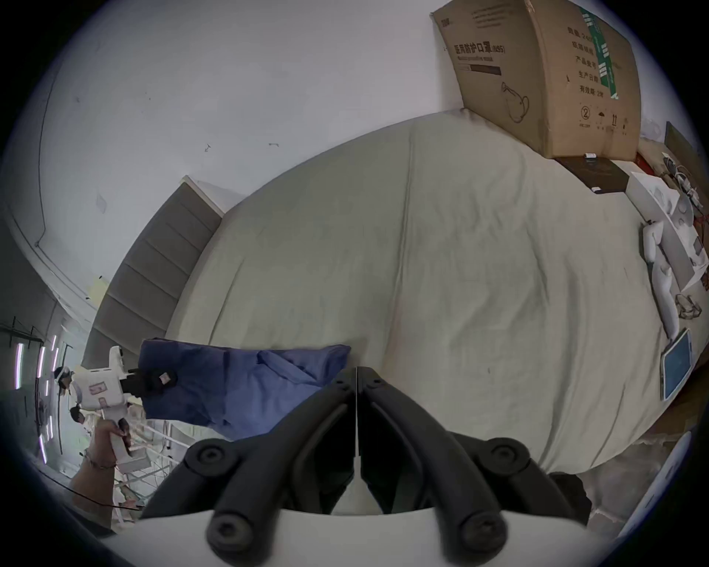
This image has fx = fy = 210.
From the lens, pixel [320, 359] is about 28.7 cm away.
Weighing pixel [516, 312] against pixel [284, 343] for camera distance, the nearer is pixel [516, 312].
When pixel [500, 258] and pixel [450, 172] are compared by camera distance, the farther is pixel [450, 172].
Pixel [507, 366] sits 18.8 cm from the camera.
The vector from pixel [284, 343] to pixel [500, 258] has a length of 37.8 cm.
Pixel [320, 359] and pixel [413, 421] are 24.4 cm apart.
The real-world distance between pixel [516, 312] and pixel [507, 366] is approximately 7.1 cm.
